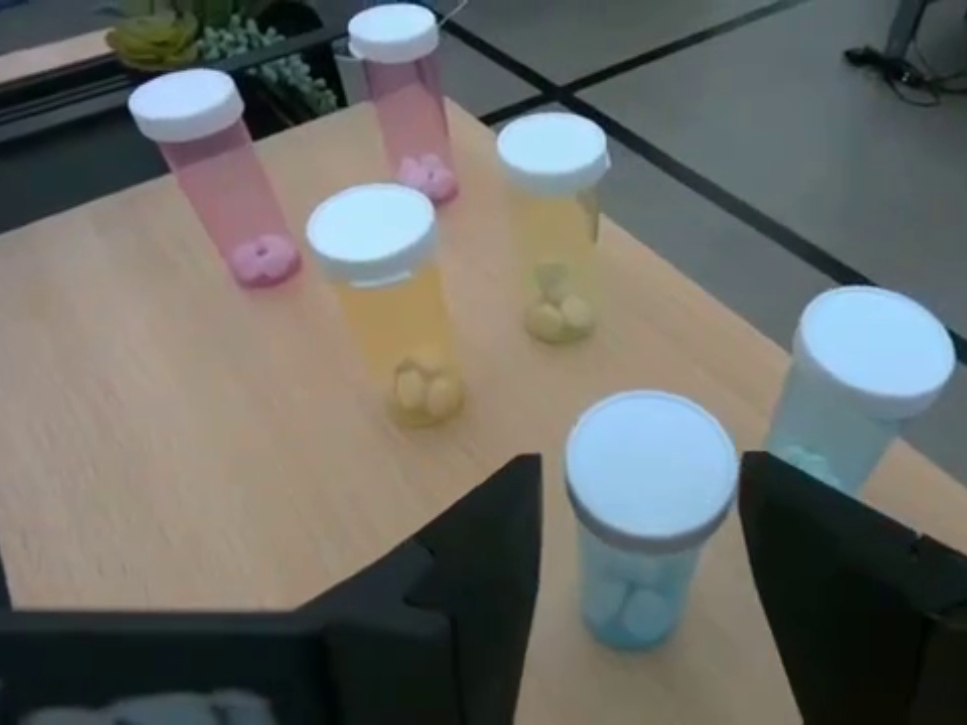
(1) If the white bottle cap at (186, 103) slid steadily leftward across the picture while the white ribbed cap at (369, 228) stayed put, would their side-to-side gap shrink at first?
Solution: no
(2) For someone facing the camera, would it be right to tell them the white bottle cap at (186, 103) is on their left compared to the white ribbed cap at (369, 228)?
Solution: no
